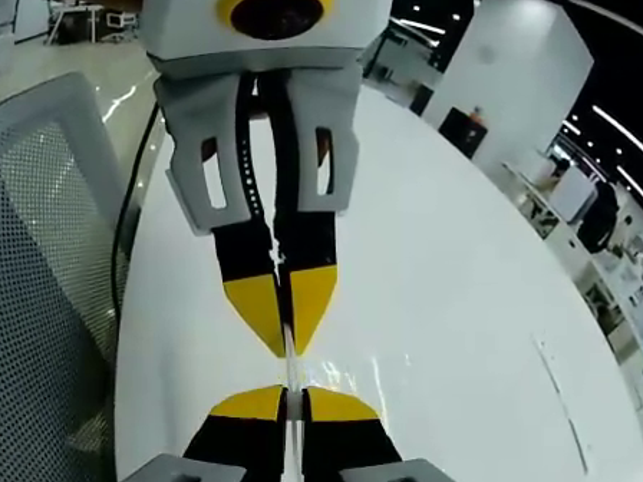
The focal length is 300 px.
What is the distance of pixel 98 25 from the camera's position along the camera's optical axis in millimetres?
2963

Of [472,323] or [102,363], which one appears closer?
[102,363]

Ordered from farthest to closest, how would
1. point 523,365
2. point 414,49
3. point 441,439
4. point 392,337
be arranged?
point 414,49 → point 523,365 → point 392,337 → point 441,439

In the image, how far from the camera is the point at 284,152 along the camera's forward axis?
126 mm

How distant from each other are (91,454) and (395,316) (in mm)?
325

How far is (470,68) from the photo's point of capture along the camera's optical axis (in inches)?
75.23

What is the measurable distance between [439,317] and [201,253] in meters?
0.298

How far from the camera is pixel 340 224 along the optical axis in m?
0.420

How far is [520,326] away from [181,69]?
0.581m

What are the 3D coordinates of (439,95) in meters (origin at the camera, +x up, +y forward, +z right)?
(1.175, 2.142, 0.994)

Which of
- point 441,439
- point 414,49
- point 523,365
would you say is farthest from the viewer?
point 414,49

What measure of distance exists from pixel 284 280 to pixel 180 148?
0.076 metres

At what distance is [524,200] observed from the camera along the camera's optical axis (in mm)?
2032

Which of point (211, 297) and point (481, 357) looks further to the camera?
point (481, 357)

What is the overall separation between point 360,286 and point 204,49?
0.996 feet

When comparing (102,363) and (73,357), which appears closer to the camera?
(73,357)

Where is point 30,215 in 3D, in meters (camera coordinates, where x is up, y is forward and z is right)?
(0.019, 0.154, -0.224)

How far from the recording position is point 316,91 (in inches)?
4.41

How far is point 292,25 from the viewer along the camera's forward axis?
68mm

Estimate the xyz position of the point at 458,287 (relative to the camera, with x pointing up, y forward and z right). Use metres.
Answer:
(-0.072, 0.437, 0.215)

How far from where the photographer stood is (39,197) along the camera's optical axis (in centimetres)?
16.5

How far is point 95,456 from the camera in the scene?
12.4cm

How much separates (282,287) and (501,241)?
726 mm
